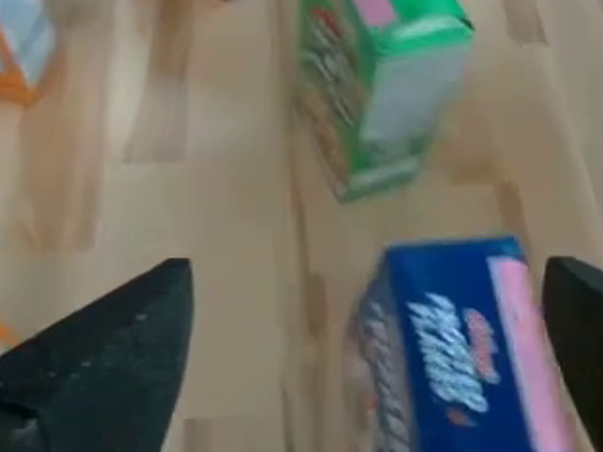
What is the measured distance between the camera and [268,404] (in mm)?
285

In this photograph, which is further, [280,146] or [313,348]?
[280,146]

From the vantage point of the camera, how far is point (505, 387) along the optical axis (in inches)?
6.57

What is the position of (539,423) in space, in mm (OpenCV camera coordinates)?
(62, 51, 164)

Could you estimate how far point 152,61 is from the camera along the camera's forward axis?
1.175 feet

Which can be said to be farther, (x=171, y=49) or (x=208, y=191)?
(x=171, y=49)

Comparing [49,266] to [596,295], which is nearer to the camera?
[596,295]

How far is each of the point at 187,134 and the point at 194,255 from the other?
0.229 feet

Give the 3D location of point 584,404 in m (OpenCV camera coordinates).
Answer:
(0.043, 0.027, 0.095)

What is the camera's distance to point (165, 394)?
94mm

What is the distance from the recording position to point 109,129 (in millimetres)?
338

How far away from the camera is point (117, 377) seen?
0.08 metres

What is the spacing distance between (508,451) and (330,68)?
174 mm

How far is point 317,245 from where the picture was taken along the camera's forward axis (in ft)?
1.04

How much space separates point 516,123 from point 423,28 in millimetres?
158

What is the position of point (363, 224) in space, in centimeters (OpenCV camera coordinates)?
(3.2, -0.1, 32.4)

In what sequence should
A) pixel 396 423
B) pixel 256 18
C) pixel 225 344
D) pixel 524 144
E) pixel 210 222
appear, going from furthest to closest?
pixel 256 18
pixel 524 144
pixel 210 222
pixel 225 344
pixel 396 423

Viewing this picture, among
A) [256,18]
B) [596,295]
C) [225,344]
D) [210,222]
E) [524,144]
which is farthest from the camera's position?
[256,18]

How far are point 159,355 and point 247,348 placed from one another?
0.21 m

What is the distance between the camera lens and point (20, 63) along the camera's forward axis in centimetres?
31.5

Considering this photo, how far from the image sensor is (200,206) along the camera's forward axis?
322mm

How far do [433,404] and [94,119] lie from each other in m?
0.25

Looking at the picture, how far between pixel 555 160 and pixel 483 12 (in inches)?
4.37
